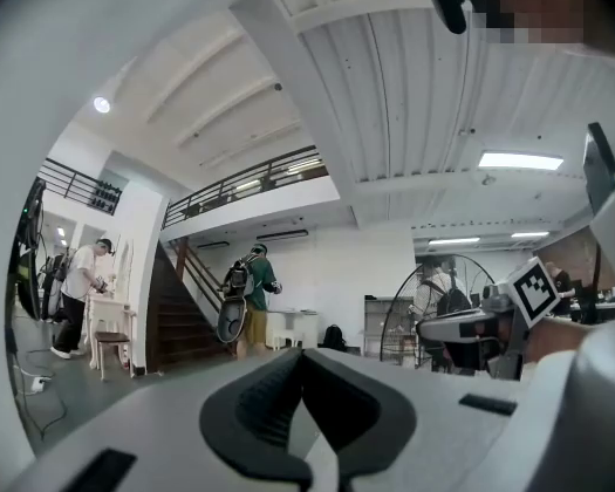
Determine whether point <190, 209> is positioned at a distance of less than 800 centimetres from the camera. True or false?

True

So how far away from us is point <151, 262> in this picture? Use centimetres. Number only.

152.4

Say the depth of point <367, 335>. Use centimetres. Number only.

285.3

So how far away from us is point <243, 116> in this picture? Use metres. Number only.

4.010

